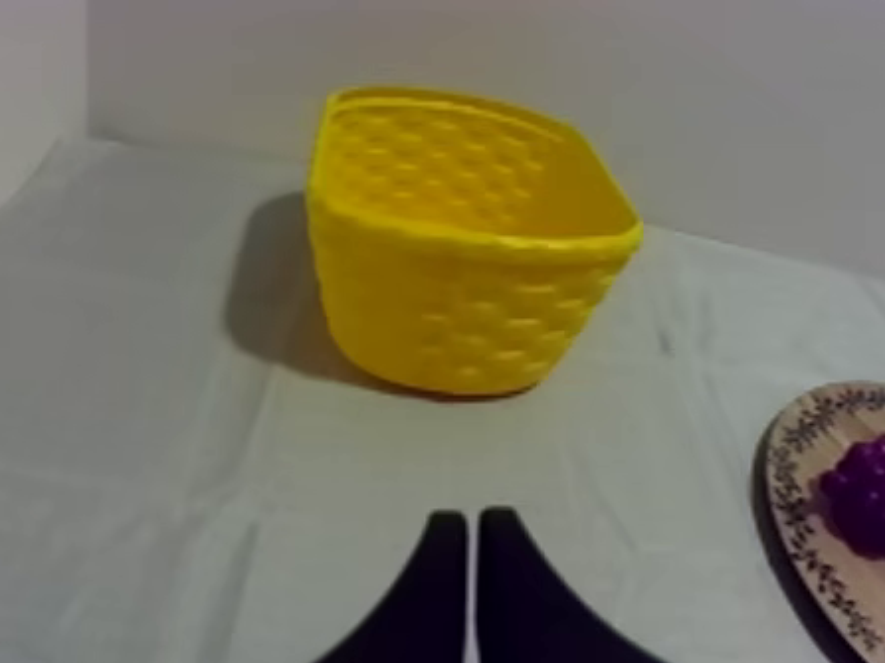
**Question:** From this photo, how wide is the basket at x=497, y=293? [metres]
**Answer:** approximately 0.168 metres

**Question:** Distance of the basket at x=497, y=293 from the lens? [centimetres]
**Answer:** approximately 39.7 centimetres

